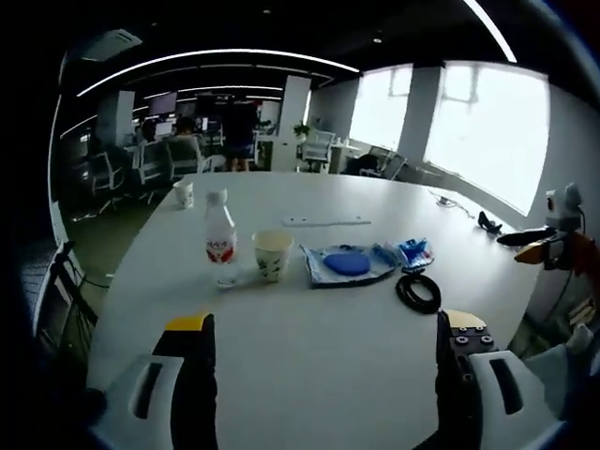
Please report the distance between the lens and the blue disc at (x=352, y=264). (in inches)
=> 16.5 in
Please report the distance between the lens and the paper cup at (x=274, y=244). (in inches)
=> 14.4 in
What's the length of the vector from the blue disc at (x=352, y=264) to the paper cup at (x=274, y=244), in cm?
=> 17.2 cm
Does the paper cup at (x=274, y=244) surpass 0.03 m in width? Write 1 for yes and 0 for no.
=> 1
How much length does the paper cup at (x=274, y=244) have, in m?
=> 0.095 m
